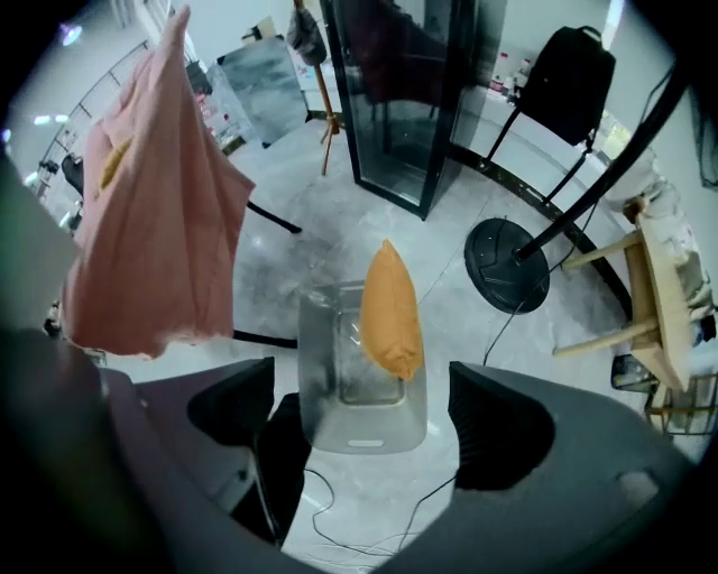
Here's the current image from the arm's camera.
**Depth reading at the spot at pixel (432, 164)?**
43.2 cm.

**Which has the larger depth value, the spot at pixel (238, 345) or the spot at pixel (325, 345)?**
The spot at pixel (238, 345).

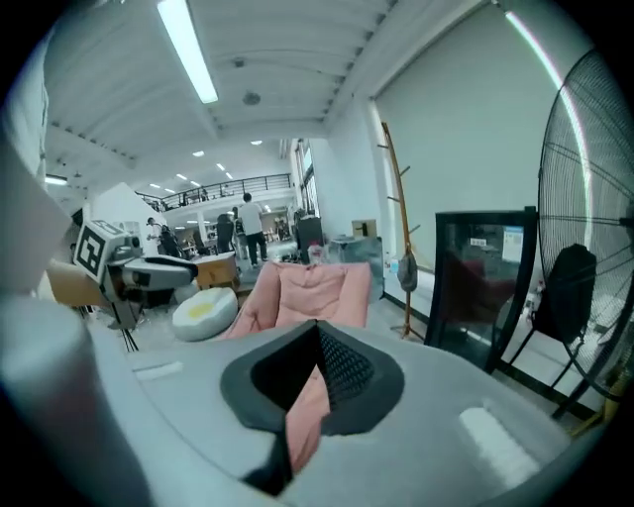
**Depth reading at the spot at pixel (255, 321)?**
69.9 cm.

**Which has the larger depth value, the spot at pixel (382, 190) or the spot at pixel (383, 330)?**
The spot at pixel (382, 190).

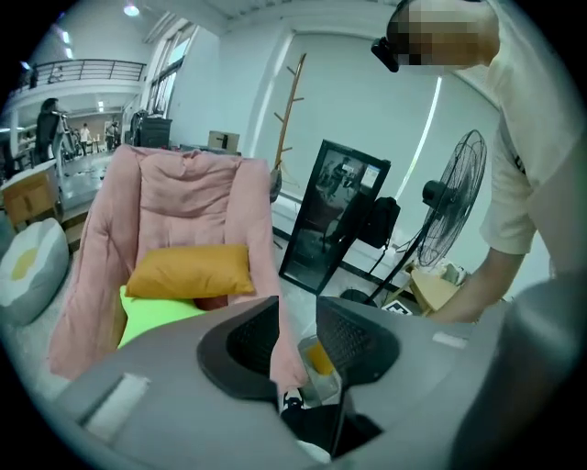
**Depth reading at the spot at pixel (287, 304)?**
94.3 cm.

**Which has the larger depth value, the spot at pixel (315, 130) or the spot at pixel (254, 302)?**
The spot at pixel (315, 130).

